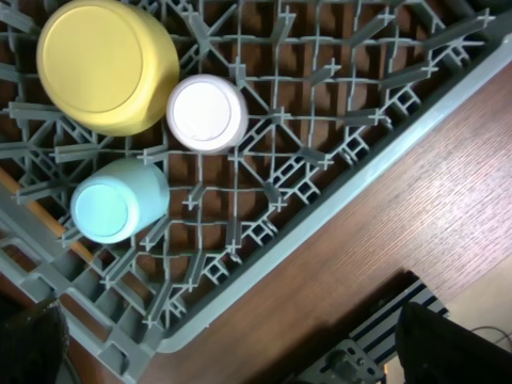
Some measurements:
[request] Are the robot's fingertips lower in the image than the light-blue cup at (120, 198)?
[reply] Yes
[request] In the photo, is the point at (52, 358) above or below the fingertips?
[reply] Below
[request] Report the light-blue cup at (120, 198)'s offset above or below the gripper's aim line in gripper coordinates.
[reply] 0.050 m down
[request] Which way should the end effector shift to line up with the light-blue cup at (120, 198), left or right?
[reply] Left
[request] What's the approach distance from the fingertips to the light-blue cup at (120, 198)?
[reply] 0.178 m
